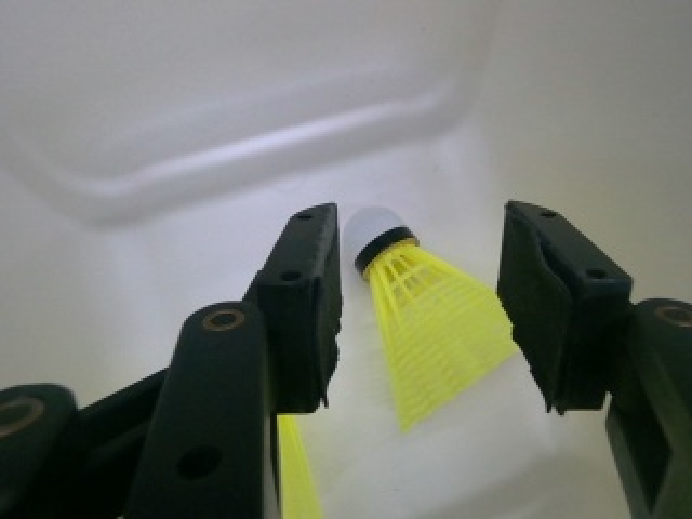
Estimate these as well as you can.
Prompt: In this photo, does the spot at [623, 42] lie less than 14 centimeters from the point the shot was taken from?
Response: no

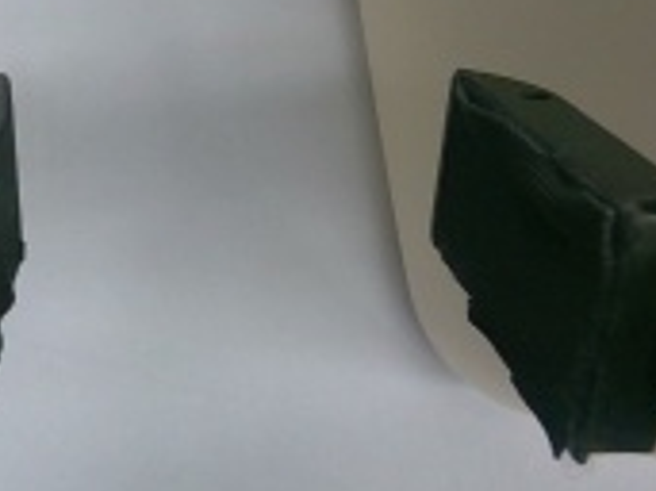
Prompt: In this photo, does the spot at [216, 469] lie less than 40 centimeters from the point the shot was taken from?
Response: yes

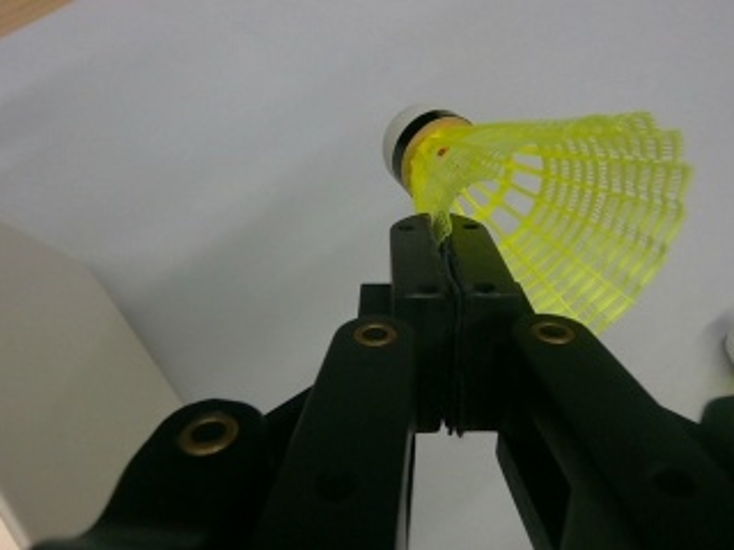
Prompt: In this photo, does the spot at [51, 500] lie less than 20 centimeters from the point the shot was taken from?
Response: yes

